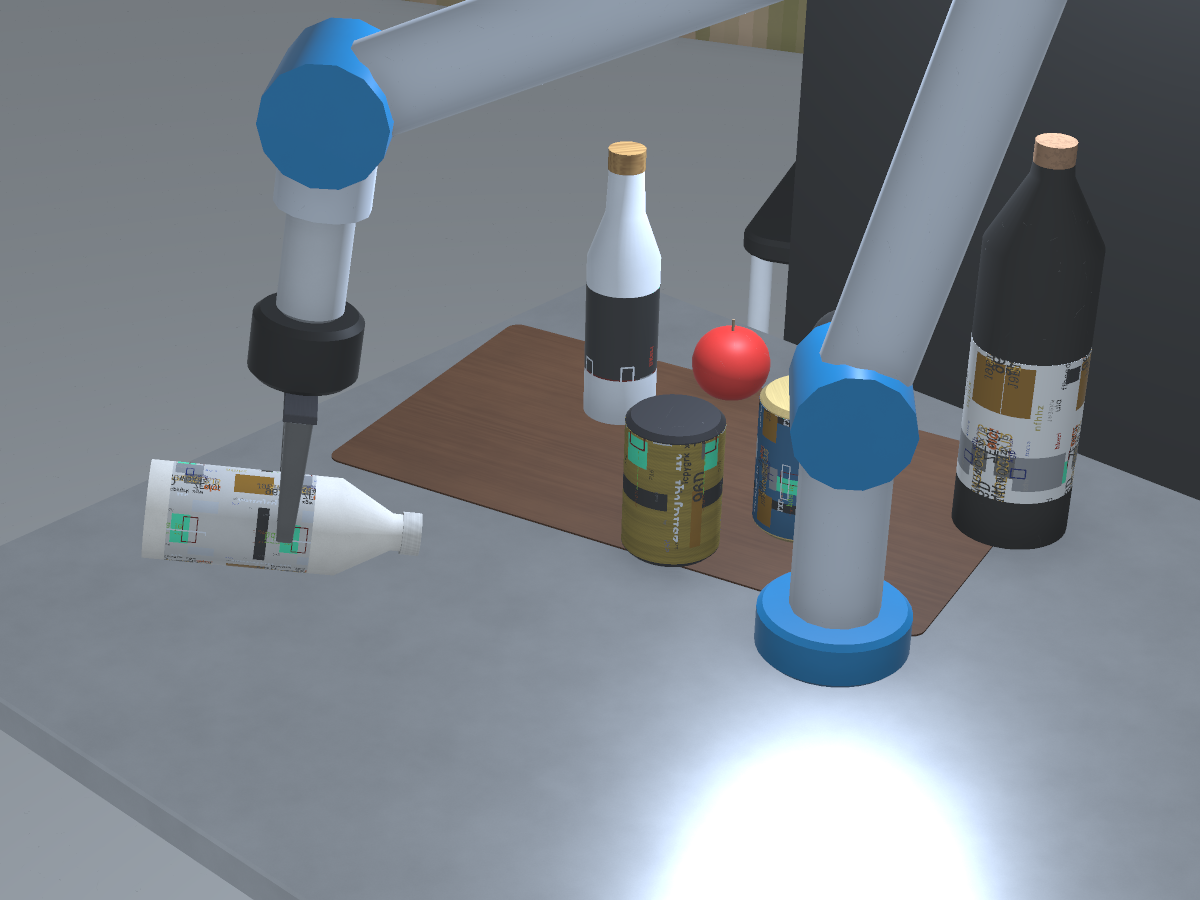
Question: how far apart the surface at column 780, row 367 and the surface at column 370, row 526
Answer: 2 feet

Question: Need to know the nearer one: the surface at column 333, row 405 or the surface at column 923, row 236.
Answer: The surface at column 923, row 236

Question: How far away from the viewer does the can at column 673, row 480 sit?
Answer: 5 feet

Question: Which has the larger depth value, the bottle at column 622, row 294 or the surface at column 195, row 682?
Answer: The bottle at column 622, row 294

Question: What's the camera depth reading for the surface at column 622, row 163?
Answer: 6 feet

